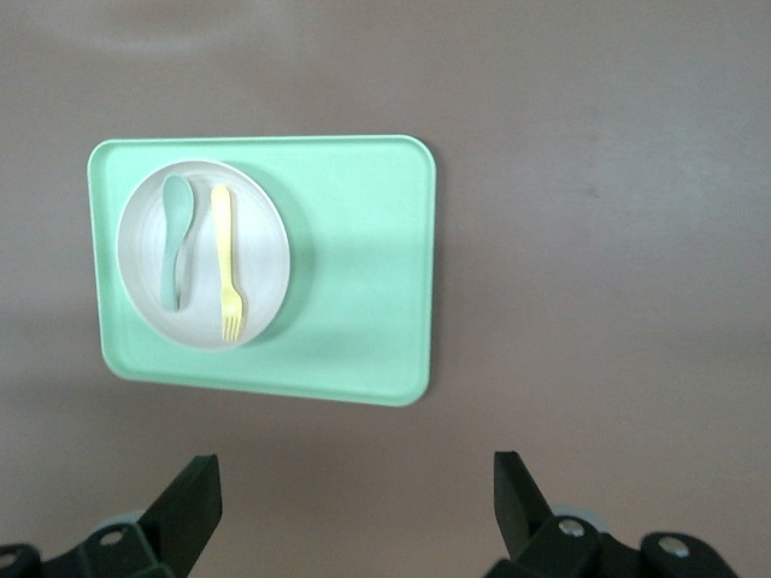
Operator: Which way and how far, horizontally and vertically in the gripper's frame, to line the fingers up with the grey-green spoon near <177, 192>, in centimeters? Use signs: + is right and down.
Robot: -20.1, -12.4
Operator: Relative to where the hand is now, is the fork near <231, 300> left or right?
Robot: left
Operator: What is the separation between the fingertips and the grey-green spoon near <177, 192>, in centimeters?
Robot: 40.5
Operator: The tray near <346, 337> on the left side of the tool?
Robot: Yep
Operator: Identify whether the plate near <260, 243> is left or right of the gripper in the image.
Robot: left
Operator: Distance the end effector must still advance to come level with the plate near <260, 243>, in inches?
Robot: 13.0
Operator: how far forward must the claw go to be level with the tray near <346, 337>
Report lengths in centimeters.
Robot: 31.8
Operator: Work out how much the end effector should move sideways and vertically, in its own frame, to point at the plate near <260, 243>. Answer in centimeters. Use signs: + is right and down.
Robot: -11.8, -7.1
